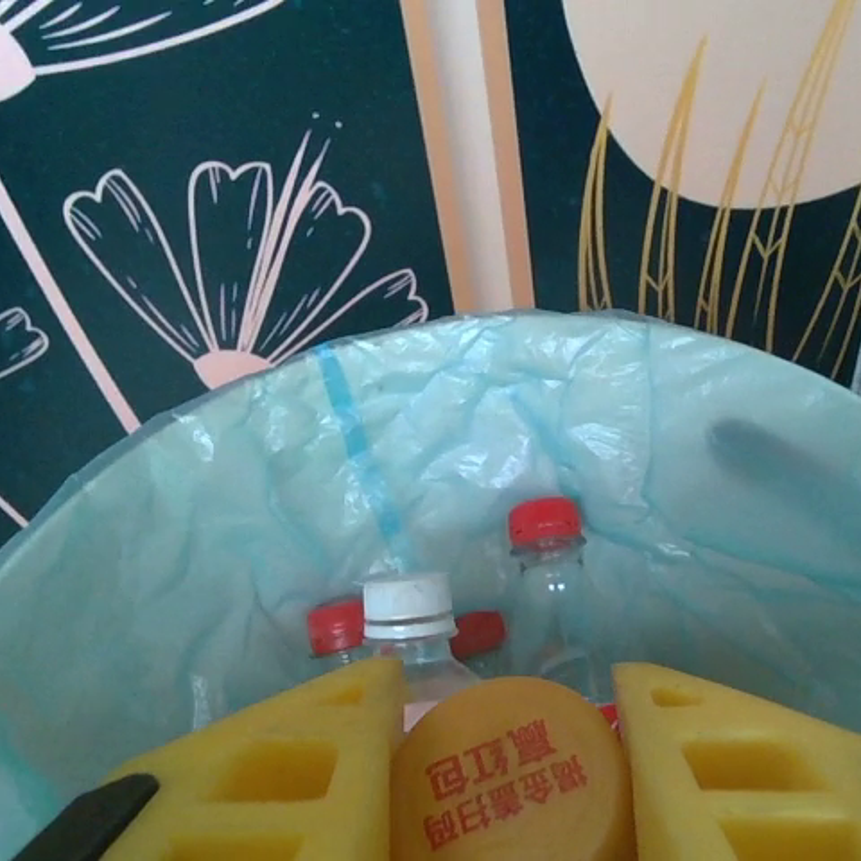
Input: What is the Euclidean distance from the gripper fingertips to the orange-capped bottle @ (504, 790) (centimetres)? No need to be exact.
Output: 2 cm
